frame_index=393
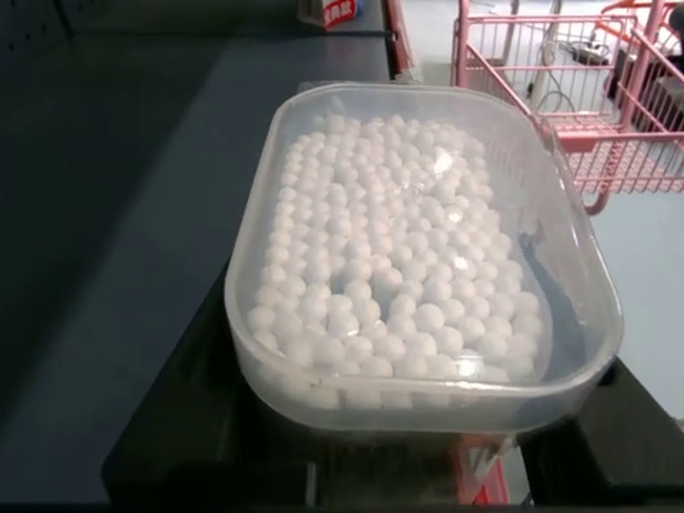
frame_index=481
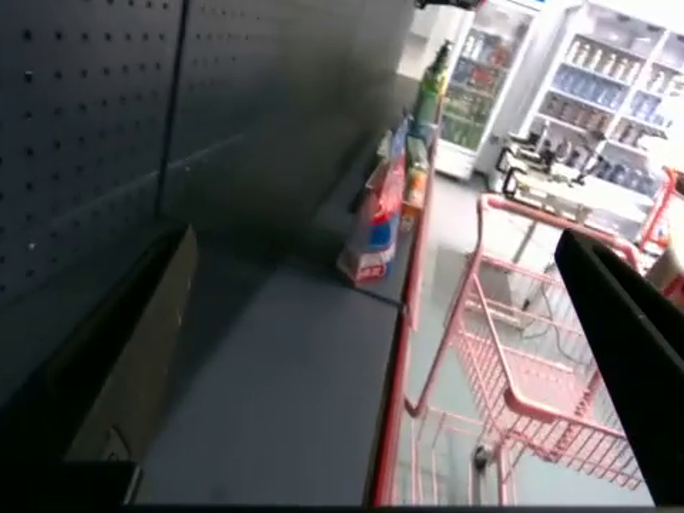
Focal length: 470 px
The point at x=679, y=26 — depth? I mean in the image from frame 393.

184.4 centimetres

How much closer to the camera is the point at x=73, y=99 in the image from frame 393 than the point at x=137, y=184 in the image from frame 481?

15.2 centimetres

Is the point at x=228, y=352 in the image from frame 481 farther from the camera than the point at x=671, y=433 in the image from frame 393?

Yes

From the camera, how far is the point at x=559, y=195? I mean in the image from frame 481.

218.7 centimetres

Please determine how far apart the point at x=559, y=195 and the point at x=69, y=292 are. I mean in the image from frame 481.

222.3 centimetres

